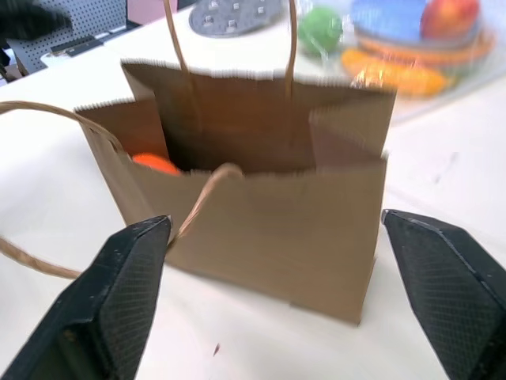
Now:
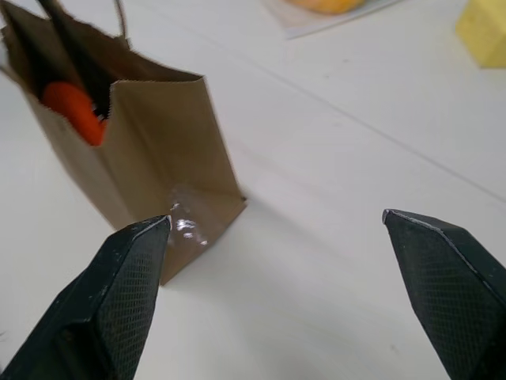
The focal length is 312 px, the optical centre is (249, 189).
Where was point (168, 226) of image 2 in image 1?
on the gripper
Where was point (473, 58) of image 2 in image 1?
out of view
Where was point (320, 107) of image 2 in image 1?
hidden
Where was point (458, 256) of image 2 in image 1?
on the gripper
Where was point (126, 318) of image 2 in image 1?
on the gripper
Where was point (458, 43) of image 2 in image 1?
out of view
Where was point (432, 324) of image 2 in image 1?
on the gripper
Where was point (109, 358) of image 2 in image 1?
on the gripper
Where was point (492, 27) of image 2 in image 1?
out of view
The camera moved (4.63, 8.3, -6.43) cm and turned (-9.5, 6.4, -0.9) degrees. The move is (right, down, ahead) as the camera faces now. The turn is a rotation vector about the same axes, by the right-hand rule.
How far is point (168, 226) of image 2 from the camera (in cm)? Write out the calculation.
Match in image 1: it moves with the camera, so can't triangulate
Estimated depth ≈ 10.1 cm
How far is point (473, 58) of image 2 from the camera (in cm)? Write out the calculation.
Match in image 1: out of view, so can't triangulate
Estimated depth ≈ 42.4 cm
